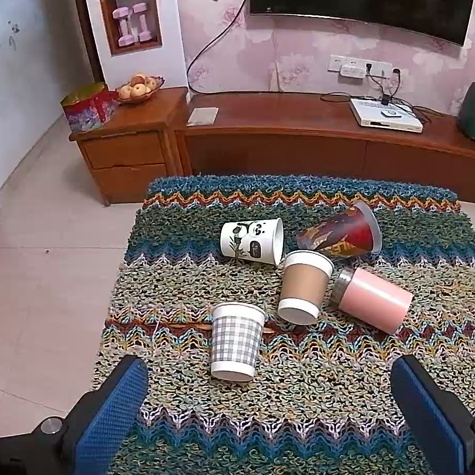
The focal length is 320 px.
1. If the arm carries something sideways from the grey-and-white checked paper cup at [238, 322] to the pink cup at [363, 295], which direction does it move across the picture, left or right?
Right
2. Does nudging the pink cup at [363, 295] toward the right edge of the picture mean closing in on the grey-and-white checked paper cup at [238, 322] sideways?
No
